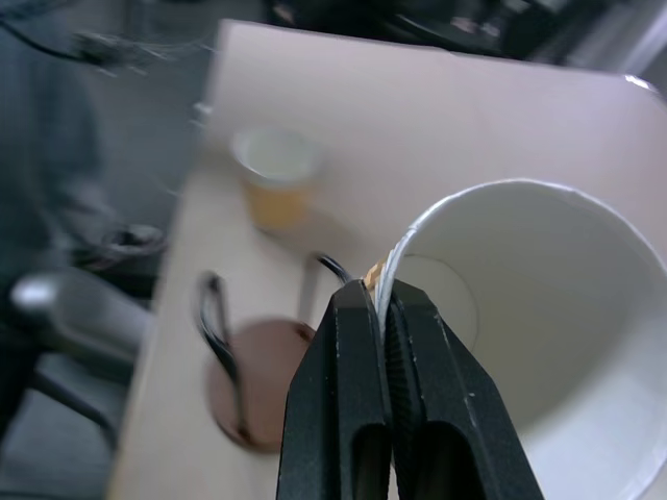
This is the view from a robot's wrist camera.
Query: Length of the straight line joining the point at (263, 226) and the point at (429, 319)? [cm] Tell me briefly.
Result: Going straight from the point at (263, 226) to the point at (429, 319) covers 36.1 cm.
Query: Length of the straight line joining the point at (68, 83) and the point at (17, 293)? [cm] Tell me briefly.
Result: Going straight from the point at (68, 83) to the point at (17, 293) covers 58.3 cm.
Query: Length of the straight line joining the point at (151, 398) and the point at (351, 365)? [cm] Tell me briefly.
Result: Going straight from the point at (151, 398) to the point at (351, 365) covers 29.3 cm.
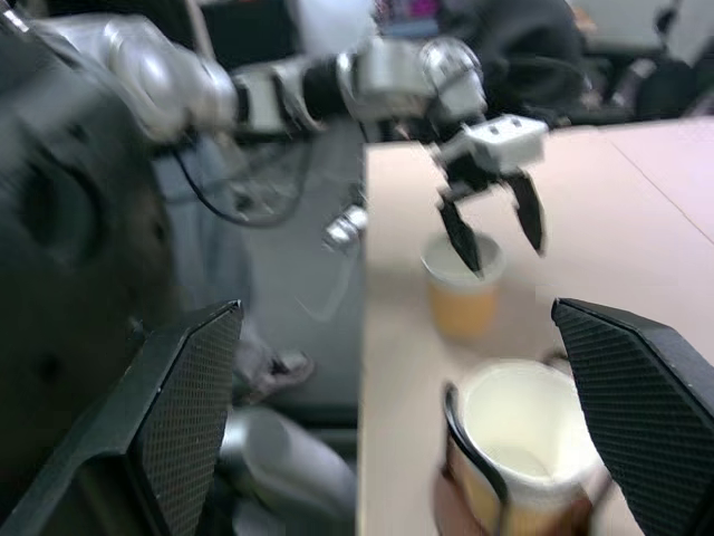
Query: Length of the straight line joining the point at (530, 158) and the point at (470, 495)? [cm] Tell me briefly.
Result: Going straight from the point at (530, 158) to the point at (470, 495) covers 25.7 cm.
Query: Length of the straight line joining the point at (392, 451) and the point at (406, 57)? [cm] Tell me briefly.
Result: Going straight from the point at (392, 451) to the point at (406, 57) covers 33.6 cm.
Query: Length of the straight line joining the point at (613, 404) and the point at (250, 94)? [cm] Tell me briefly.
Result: Going straight from the point at (613, 404) to the point at (250, 94) covers 43.2 cm.
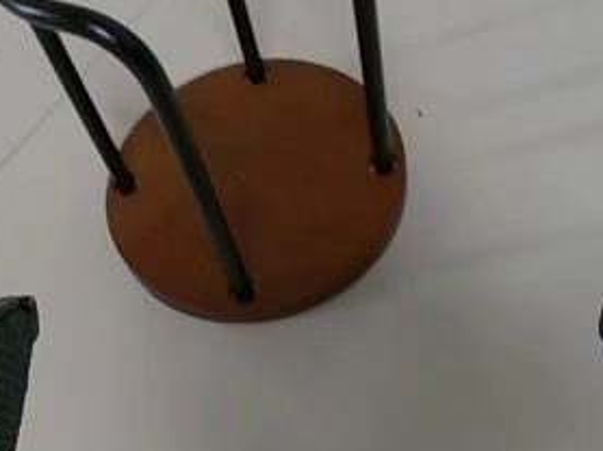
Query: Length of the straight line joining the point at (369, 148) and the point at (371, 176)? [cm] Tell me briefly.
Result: Going straight from the point at (369, 148) to the point at (371, 176) covers 1.1 cm.
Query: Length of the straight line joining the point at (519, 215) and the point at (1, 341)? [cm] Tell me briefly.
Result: Going straight from the point at (519, 215) to the point at (1, 341) covers 23.2 cm.
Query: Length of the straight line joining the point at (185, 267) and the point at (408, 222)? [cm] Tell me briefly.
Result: Going straight from the point at (185, 267) to the point at (408, 222) covers 8.0 cm.
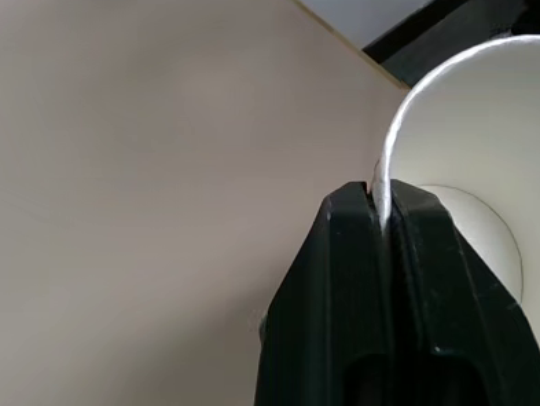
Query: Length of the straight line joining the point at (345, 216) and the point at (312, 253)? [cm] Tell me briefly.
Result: Going straight from the point at (345, 216) to the point at (312, 253) covers 0.8 cm.
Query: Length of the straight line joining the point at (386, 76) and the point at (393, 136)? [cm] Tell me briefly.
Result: Going straight from the point at (386, 76) to the point at (393, 136) covers 27.6 cm.
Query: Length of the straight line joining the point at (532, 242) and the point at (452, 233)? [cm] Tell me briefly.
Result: Going straight from the point at (532, 242) to the point at (452, 233) covers 8.4 cm.
